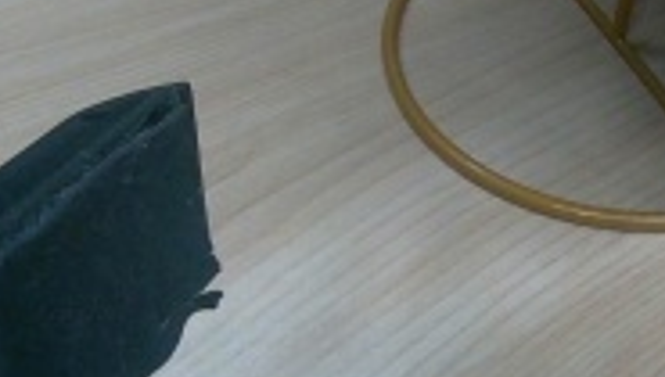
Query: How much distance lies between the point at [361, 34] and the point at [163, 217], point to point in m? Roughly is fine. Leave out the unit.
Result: 0.19
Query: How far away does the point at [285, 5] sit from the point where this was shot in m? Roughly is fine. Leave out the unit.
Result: 0.28
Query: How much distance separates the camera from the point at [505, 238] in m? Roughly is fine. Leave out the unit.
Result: 0.21
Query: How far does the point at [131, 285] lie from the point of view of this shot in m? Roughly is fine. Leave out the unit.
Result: 0.08
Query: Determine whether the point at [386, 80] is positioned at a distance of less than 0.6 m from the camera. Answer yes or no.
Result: yes
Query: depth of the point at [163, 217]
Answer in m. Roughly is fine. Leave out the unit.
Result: 0.09
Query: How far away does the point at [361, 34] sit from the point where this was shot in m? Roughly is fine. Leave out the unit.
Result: 0.27
